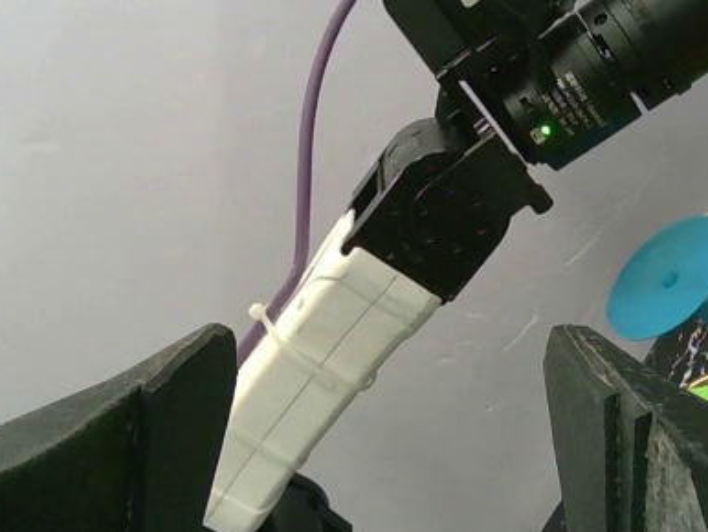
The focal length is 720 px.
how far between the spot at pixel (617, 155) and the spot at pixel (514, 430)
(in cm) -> 35.5 cm
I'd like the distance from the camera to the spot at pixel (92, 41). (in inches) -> 27.8 in
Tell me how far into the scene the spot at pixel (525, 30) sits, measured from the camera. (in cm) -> 29.0 cm
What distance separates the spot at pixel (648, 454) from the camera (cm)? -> 8.5 cm
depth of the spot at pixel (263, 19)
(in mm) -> 742 mm
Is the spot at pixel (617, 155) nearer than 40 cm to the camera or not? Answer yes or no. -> no
